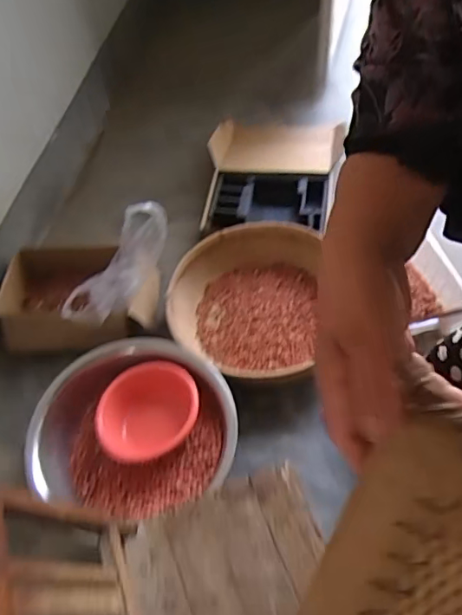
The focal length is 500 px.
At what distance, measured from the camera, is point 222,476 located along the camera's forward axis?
3.374 feet

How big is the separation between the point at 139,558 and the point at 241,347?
0.646 m

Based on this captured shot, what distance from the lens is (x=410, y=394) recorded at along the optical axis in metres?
0.295

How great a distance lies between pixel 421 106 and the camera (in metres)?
0.298

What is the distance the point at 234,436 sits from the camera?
1.076 meters

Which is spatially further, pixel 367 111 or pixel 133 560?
pixel 133 560

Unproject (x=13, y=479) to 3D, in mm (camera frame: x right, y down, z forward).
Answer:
(-568, 449, 1249)

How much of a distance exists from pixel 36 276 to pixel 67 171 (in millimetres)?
799

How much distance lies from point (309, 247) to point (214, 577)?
37.06 inches

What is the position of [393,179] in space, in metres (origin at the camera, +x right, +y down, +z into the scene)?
(0.093, -0.073, 0.304)

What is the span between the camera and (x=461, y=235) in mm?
347

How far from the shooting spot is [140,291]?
1258 millimetres

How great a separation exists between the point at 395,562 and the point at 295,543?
0.525m

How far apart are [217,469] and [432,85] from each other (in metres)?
0.896

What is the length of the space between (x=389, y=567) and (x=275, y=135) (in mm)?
1714

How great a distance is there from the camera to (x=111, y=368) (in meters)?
1.218

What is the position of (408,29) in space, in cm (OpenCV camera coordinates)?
(9.7, -15.2, 29.5)

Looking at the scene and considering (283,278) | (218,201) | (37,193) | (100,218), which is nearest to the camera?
(283,278)

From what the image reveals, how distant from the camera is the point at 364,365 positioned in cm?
30.2

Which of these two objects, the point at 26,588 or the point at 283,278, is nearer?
the point at 26,588

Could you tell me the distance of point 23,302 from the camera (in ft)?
4.579

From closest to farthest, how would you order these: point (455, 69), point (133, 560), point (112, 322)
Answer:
point (455, 69), point (133, 560), point (112, 322)

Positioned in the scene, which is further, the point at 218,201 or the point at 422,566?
the point at 218,201
